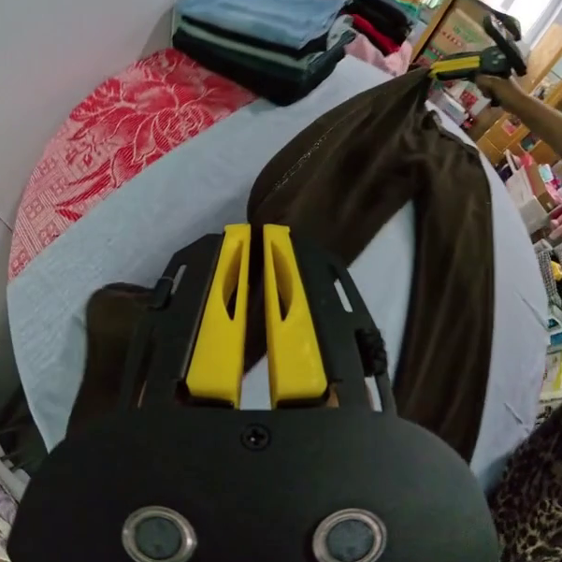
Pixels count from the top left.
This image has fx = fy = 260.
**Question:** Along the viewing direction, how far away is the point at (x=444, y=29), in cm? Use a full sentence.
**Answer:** Measured from the camera, the point at (x=444, y=29) is 142 cm away.

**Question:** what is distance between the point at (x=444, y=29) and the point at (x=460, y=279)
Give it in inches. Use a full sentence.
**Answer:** The point at (x=444, y=29) and the point at (x=460, y=279) are 107 in apart.

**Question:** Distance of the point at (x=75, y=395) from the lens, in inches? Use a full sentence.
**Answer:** The distance between the lens and the point at (x=75, y=395) is 9 in.

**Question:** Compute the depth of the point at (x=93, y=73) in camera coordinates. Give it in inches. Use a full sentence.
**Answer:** The estimated depth of the point at (x=93, y=73) from the camera is 12 in.

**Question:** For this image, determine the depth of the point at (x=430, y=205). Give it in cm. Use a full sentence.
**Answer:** The distance between the lens and the point at (x=430, y=205) is 48 cm.

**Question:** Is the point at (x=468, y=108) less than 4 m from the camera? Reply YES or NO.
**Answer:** YES

